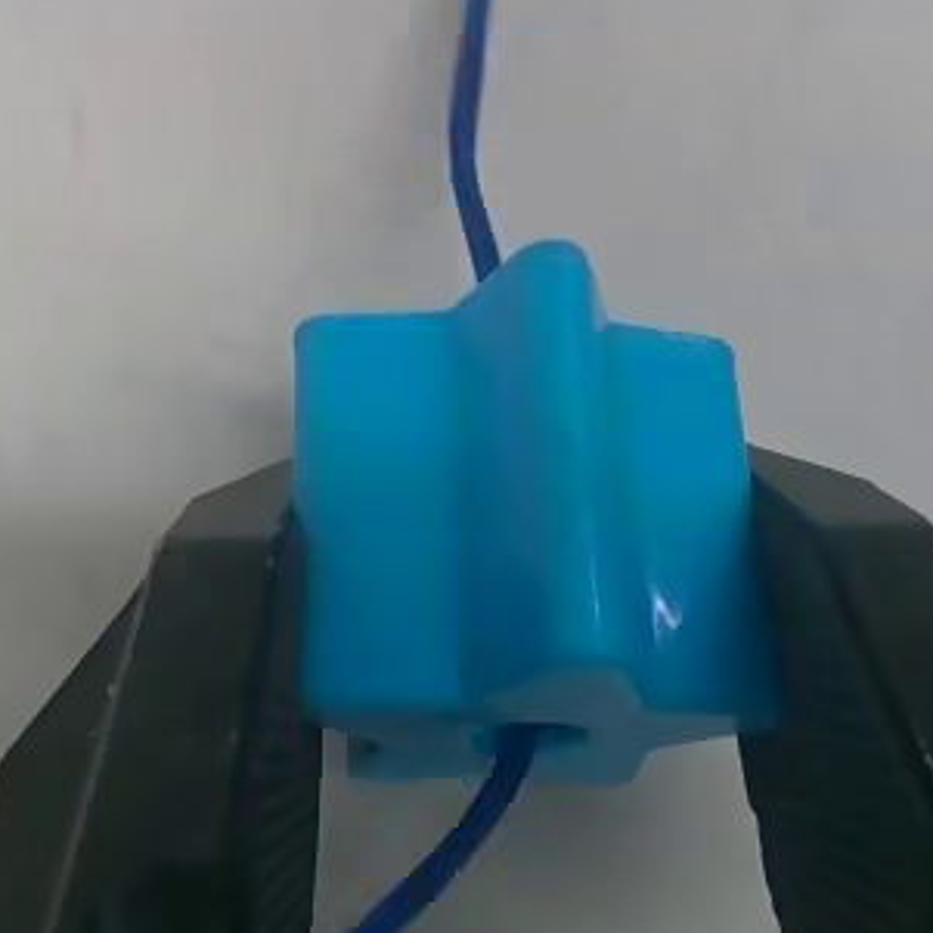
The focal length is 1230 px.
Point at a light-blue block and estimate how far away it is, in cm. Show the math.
Location: (522, 475)
Endpoints: (303, 525), (748, 503)
Span in pixels = sqrt((748 - 303)^2 + (525 - 503)^2) = 446 px
Physical span ≈ 3.0 cm
Distance from the camera = focal length * physical span / span in pixels = 1230 * 3.0 / 446 = 8.3 cm
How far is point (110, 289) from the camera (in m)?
0.124
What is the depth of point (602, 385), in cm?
8.1
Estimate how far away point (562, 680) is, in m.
0.073
